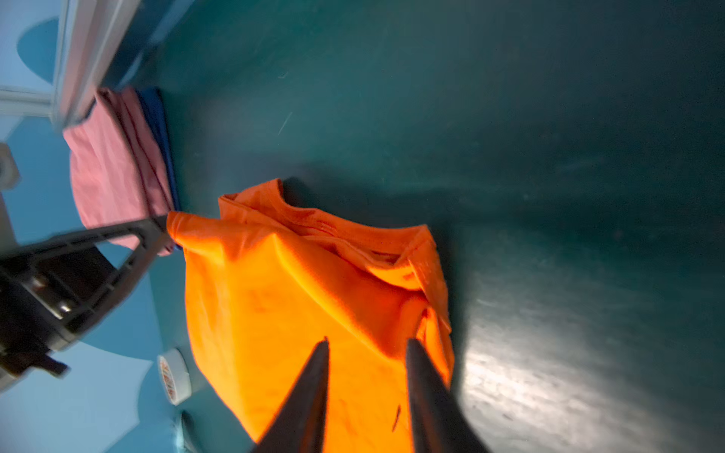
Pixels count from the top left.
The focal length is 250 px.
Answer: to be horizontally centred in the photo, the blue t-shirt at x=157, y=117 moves right.
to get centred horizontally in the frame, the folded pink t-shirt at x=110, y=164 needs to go right.
